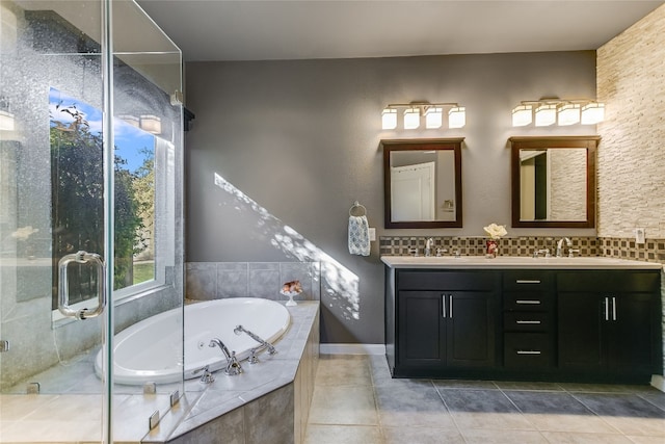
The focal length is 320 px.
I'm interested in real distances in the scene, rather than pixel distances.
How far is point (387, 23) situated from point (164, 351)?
105 inches

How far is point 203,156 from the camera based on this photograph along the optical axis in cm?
302

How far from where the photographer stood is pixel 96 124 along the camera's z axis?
4.67ft

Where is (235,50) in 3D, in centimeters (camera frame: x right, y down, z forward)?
(-86, -152, 282)

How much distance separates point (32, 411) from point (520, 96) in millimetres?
3865

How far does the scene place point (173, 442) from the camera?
116cm

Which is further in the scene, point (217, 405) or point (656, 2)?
point (656, 2)

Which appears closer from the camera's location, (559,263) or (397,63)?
(559,263)

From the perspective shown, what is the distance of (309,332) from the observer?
2172 millimetres

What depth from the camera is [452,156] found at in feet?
9.58

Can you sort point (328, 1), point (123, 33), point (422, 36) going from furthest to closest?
point (422, 36)
point (328, 1)
point (123, 33)

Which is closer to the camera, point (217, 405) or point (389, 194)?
point (217, 405)

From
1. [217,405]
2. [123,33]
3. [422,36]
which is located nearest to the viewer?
[217,405]

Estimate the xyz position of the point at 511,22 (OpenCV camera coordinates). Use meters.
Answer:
(1.38, -1.54, 2.46)

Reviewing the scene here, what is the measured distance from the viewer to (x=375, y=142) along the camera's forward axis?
2959 millimetres

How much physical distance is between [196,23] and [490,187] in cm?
280

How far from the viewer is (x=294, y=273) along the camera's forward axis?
2.97 m

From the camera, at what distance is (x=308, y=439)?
1769mm

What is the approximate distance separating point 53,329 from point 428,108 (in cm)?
303

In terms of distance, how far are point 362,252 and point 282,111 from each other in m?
1.51

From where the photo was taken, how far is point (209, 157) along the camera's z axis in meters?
3.01

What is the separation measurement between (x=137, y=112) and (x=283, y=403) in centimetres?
166

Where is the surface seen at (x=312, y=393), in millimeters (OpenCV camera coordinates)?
(-139, 1178, 2189)
